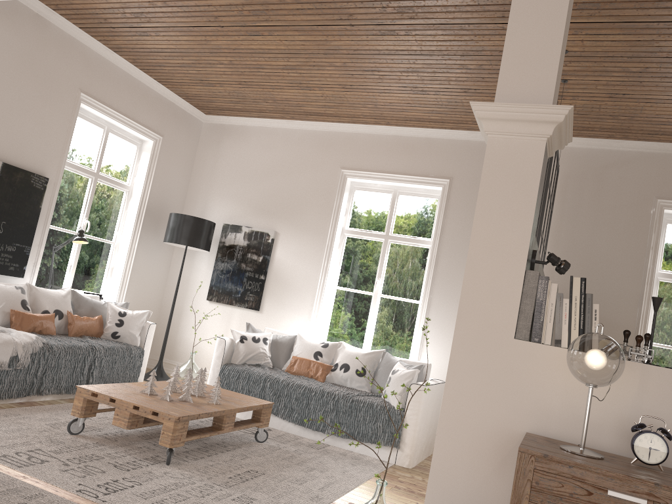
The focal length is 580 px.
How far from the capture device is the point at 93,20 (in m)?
4.99

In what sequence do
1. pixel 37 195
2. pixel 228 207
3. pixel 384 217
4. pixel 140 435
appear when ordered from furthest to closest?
pixel 228 207 → pixel 384 217 → pixel 37 195 → pixel 140 435

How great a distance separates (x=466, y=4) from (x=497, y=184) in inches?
72.3

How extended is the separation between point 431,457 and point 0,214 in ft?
13.6

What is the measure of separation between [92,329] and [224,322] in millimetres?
1775

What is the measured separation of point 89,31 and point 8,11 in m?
0.72

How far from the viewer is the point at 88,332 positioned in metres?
4.96

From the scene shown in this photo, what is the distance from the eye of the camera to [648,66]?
3951mm

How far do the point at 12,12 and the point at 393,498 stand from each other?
15.3 ft

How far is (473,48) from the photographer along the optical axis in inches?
164

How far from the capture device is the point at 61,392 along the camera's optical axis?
439 cm

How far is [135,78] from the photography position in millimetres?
6014

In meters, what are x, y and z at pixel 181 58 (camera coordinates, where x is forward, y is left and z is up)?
(5.43, 1.44, 1.81)

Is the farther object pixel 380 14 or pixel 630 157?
pixel 630 157

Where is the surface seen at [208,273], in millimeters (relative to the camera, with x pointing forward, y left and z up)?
(6745, 1479, -255)

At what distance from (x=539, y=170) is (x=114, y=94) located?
15.6 ft

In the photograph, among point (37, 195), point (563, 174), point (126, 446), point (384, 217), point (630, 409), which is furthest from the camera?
point (384, 217)

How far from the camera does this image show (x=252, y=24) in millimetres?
4480

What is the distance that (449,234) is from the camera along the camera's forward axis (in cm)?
580

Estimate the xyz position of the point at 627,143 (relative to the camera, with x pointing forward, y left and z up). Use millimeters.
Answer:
(5294, -2654, 988)

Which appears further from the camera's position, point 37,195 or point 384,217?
point 384,217

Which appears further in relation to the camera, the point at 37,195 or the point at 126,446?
the point at 37,195

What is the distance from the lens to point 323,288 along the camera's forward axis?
20.4ft
